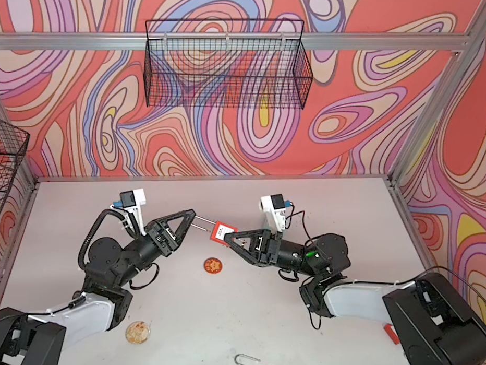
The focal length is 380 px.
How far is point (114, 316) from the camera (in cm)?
68.0
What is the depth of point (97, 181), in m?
1.271
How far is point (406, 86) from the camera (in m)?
1.055
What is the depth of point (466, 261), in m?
0.961
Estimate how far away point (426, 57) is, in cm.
99.3
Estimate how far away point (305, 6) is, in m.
0.904
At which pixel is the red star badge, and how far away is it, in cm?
(213, 266), 102.3 cm
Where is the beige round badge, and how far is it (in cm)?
(137, 332), 89.8 cm
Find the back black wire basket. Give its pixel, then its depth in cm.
(250, 63), 100.4 cm
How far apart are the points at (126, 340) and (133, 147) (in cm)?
58.5
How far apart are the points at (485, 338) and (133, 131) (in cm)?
95.5
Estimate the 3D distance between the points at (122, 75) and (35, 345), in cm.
76.6
